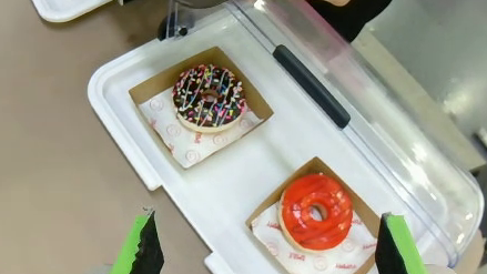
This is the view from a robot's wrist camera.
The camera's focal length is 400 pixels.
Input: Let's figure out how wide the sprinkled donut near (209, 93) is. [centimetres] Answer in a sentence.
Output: To grasp the sprinkled donut near (209, 93), the gripper must open about 9.0 cm.
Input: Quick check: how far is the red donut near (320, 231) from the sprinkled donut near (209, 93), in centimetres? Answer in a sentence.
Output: The vector from the red donut near (320, 231) to the sprinkled donut near (209, 93) has a length of 21.8 cm.
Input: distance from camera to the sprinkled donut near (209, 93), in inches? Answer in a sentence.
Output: In camera coordinates, the sprinkled donut near (209, 93) has a depth of 19.9 in.
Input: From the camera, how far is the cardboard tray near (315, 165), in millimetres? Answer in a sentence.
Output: Seen from the camera, the cardboard tray near (315, 165) lies at a depth of 496 mm.
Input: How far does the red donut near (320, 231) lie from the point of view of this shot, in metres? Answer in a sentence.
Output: The camera is separated from the red donut near (320, 231) by 0.454 m.
